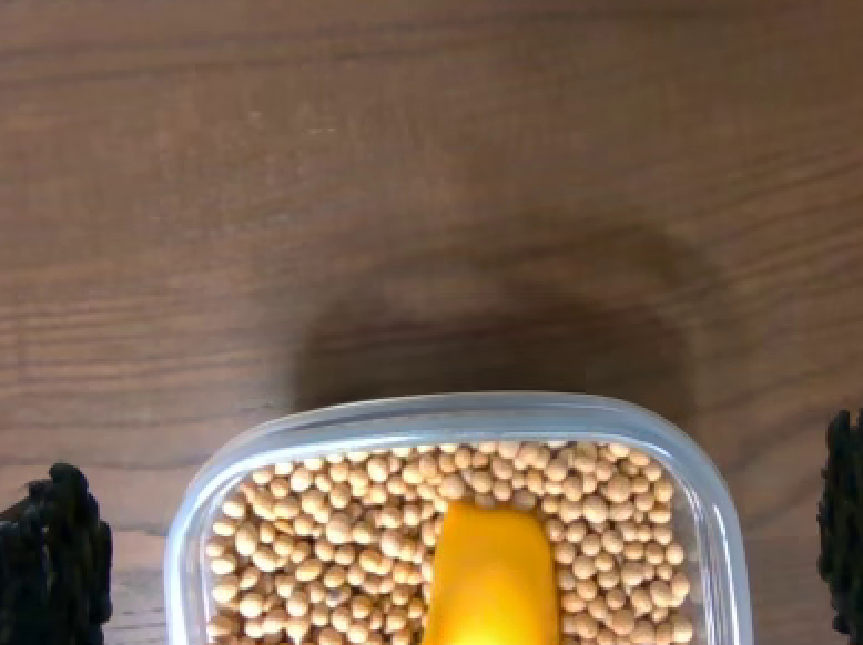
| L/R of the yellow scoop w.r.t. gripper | right |
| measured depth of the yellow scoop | 7.3 inches |
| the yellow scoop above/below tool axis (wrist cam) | down: 3.6 inches |
